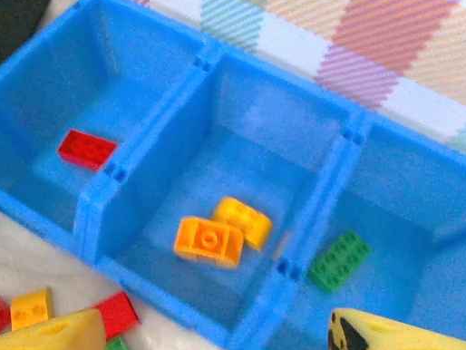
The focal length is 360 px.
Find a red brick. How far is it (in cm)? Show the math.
Position in the image: (89, 150)
Endpoints: (81, 167), (91, 135)
Apparent size = sqrt((91 - 81)^2 + (167 - 135)^2) = 34 px
True size ≈ 3.7 cm
Depth = focal length * true size / apparent size = 360 * 3.7 / 34 = 39.2 cm
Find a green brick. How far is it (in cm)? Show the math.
Position in the image: (339, 260)
Endpoints: (316, 286), (360, 238)
Apparent size = sqrt((360 - 316)^2 + (286 - 238)^2) = 65 px
True size ≈ 6.8 cm
Depth = focal length * true size / apparent size = 360 * 6.8 / 65 = 37.7 cm
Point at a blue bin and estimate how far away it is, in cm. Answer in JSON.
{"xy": [98, 220], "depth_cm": 27.4}
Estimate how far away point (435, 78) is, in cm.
37.3
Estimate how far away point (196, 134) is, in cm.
38.5
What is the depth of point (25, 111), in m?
0.35
